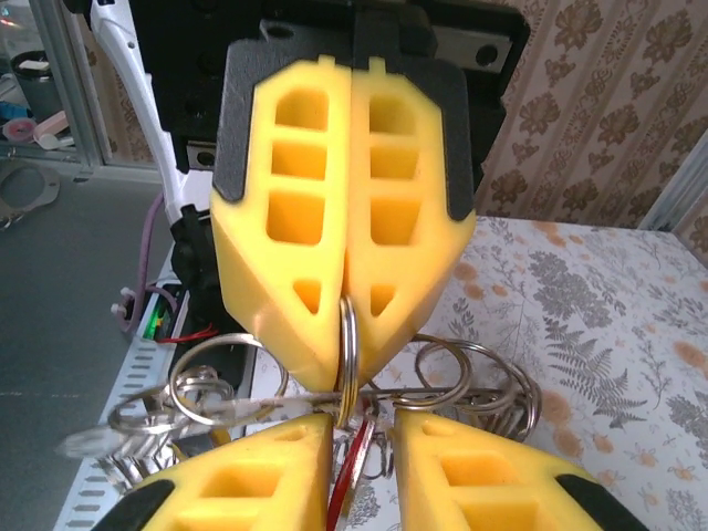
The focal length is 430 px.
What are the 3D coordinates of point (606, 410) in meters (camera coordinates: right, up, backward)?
(0.274, -0.160, -0.470)

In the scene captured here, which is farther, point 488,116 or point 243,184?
point 488,116

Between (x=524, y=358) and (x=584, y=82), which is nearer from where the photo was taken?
(x=524, y=358)

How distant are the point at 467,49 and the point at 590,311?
1.846 ft

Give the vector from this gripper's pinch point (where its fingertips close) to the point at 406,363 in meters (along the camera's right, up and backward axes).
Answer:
(0.054, -0.074, -0.388)

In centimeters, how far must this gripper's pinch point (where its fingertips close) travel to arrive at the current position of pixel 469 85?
10.1

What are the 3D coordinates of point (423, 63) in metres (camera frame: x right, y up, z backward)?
(0.014, 0.044, -0.095)

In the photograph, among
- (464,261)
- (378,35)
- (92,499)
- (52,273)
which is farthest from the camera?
(464,261)

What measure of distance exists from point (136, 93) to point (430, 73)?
14.58 inches

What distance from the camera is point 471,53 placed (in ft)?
0.395

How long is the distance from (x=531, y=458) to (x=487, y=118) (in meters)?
0.098

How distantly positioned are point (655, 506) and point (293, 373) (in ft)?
1.552

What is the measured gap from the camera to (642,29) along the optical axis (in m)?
0.614

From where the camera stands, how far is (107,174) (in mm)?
666

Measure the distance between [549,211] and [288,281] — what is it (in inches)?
33.25

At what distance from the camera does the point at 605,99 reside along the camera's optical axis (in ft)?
2.229

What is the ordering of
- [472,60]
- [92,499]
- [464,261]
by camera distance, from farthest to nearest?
[464,261] → [92,499] → [472,60]

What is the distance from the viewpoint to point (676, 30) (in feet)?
2.026

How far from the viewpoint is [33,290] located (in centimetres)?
48.6

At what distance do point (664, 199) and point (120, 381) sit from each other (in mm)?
930

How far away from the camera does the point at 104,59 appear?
60.4cm

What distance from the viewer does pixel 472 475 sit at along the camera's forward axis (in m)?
0.071

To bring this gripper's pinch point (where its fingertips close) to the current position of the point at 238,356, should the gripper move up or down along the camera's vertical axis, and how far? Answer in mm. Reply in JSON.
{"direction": "down", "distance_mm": 60}

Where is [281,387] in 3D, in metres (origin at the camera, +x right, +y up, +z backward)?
(-0.071, -0.115, -0.405)

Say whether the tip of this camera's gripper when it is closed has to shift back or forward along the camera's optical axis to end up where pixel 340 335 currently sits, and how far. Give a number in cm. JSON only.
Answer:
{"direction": "back", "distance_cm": 1.8}

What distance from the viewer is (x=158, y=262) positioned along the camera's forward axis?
1.789 ft

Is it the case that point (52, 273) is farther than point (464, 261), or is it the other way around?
point (464, 261)
